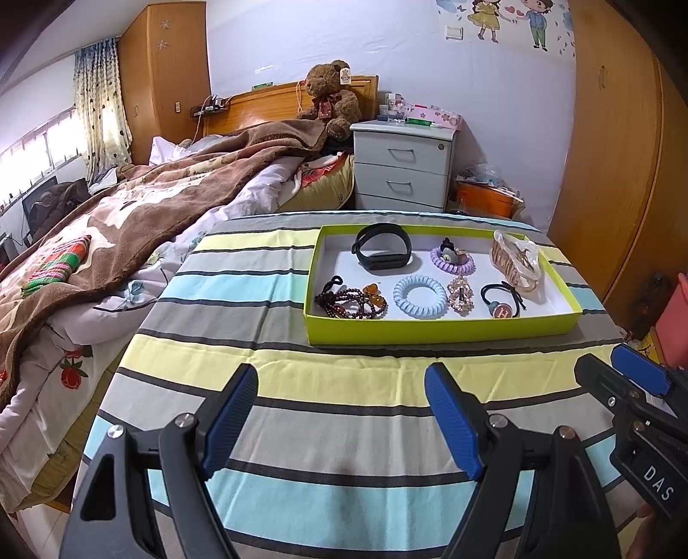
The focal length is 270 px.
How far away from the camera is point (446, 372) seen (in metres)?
0.10

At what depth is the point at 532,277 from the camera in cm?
22.7

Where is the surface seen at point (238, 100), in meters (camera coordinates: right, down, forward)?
(-0.720, -1.390, 1.402)

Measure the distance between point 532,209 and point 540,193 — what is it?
0.11m

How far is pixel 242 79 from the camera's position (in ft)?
4.44

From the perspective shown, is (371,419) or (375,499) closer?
(375,499)

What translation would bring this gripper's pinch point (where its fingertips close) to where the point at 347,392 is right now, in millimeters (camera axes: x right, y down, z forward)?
(6, 35, 54)

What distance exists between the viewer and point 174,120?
1382 mm

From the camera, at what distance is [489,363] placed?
0.632 ft

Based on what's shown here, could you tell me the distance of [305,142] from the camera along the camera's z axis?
3.189 ft

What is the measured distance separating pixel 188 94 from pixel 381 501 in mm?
2435

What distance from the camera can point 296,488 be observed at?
13.1 centimetres

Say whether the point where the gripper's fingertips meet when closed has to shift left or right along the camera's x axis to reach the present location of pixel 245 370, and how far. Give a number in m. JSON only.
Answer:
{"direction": "left", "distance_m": 0.039}

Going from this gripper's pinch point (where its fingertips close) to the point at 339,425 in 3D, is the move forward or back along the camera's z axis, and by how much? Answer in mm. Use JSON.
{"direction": "forward", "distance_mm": 34}

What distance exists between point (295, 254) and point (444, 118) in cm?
112.0

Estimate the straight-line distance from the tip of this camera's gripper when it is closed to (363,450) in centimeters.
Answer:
7.1

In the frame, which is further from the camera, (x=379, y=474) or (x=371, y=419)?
(x=371, y=419)

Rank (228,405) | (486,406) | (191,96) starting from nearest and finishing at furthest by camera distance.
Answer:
(228,405) < (486,406) < (191,96)

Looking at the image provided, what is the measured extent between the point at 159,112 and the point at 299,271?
2.07m

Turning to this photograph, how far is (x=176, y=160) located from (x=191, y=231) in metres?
1.16

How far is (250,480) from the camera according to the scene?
0.13 m

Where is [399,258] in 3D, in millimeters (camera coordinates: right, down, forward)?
(63, -40, 275)

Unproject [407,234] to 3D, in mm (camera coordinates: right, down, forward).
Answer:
(82, -75, 306)

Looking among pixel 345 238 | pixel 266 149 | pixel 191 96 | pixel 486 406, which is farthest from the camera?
pixel 191 96

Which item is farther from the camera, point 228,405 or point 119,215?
point 119,215

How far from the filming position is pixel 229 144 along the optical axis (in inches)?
42.11

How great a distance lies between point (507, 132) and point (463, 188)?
444 millimetres
